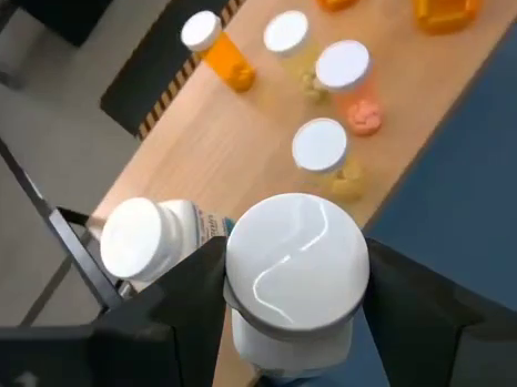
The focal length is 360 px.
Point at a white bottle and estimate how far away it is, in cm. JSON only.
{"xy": [154, 232], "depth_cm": 14.7}
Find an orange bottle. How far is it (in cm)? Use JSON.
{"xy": [446, 6], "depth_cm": 21.7}
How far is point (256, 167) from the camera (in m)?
0.251
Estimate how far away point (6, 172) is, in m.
2.185
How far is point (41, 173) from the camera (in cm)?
201.6
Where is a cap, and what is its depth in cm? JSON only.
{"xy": [202, 30], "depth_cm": 22.6}
